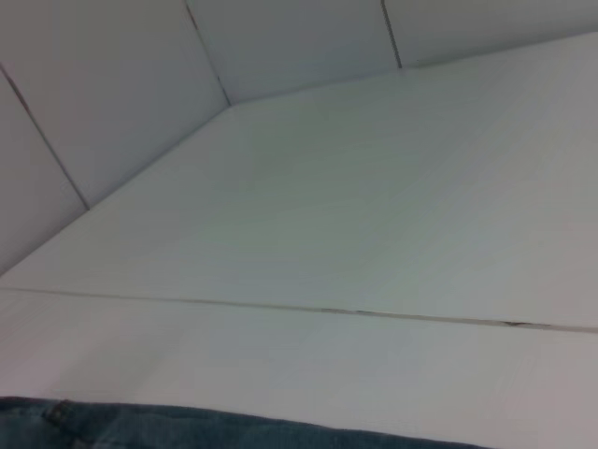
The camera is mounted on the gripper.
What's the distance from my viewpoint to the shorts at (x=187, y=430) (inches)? 14.5in
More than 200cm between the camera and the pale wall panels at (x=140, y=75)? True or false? false
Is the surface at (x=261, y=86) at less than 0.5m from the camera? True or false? false
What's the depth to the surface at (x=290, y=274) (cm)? 51.2cm
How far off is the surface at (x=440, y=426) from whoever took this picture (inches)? 12.3in
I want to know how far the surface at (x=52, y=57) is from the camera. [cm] 85.2cm
